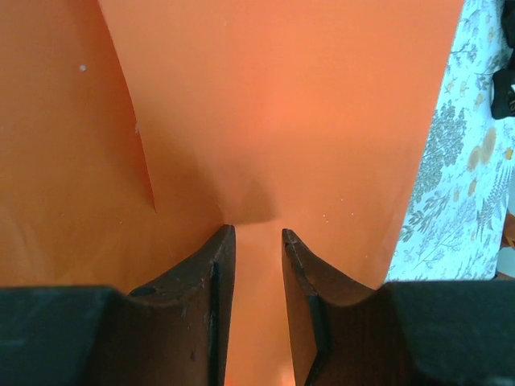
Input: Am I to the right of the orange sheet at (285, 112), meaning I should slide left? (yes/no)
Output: no
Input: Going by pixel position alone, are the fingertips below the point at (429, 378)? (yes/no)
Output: no
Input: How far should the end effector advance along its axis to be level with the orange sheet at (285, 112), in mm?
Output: 52 mm
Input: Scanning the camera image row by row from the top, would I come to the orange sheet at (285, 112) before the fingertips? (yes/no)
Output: yes
